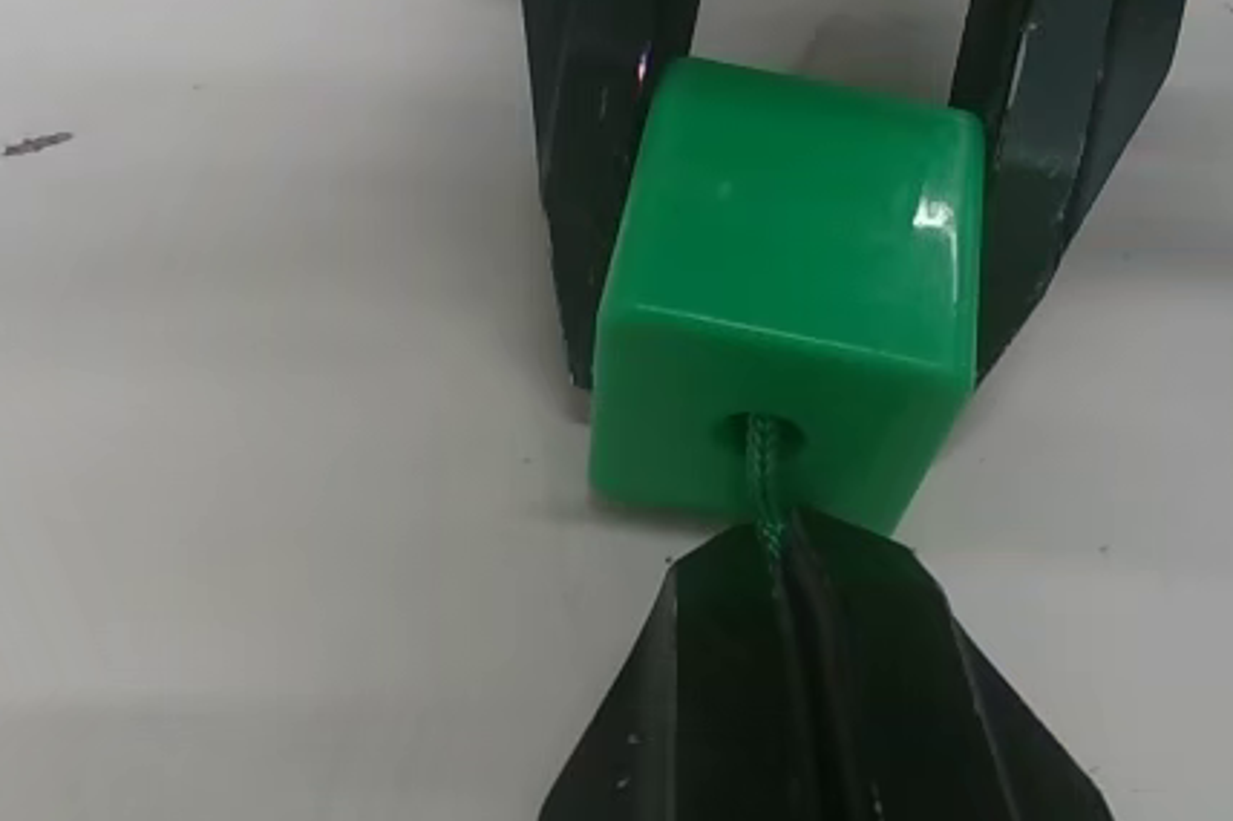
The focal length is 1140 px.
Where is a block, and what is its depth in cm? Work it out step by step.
Pixel: (802, 226)
Edges: (608, 273), (976, 327)
Size in the image = √((976 − 608)² + (327 − 273)²) = 372 px
Actual size ≈ 2.9 cm
Distance from the camera = focal length × actual size ÷ size in the image = 1140 × 2.9 ÷ 372 = 8.9 cm
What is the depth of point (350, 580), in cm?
10.0
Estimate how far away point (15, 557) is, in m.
0.101
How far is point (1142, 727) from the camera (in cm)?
9.8
